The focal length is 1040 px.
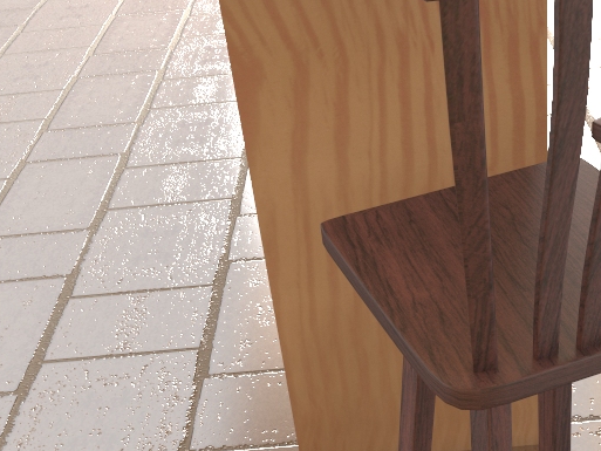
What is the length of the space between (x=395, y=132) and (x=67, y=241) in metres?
1.69

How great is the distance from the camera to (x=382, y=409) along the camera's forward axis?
7.04ft

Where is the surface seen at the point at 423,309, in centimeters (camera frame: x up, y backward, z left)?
(-10, -117, -14)

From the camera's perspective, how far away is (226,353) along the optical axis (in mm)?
2632

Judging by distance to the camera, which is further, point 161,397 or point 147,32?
point 147,32

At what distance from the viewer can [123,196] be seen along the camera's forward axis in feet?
11.5

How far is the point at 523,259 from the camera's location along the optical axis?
48.6 inches

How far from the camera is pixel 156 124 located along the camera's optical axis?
3.99 metres

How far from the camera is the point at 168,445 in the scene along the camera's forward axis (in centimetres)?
235

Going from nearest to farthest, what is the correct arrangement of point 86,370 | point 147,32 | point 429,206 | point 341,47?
point 429,206
point 341,47
point 86,370
point 147,32

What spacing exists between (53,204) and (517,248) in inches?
98.2

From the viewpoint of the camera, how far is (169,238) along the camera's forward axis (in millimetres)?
3200

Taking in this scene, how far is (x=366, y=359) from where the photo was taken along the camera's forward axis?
208 cm

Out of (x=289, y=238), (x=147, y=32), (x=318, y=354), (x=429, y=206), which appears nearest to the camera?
(x=429, y=206)

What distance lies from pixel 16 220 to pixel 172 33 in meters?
1.75

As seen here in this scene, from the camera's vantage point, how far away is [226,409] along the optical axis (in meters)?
2.43

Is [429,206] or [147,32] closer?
[429,206]

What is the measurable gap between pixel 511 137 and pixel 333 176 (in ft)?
1.07

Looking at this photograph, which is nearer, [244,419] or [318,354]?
[318,354]

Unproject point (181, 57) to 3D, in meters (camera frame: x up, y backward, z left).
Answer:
(0.72, -4.61, 0.51)

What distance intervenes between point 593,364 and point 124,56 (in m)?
3.91

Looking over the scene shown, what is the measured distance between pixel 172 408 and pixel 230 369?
18 cm

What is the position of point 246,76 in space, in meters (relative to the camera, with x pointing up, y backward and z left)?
(0.25, -1.80, 0.09)
